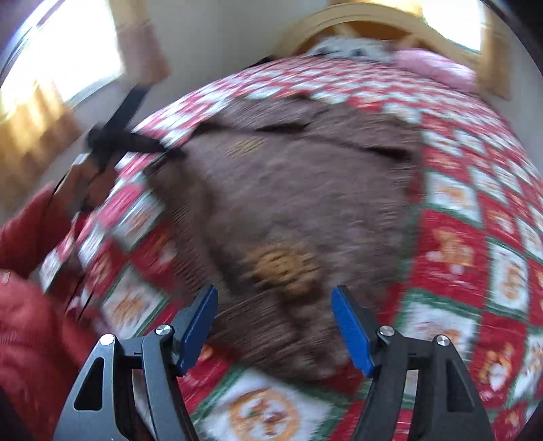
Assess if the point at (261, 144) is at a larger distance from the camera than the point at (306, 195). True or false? true
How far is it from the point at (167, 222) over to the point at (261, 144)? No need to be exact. 7 inches
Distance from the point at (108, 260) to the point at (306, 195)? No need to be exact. 11 inches
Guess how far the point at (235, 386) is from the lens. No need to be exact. 5 inches
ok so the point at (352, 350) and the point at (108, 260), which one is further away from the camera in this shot the point at (108, 260)
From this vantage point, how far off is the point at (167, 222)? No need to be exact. 9 inches
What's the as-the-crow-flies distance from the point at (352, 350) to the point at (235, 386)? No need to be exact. 4 inches
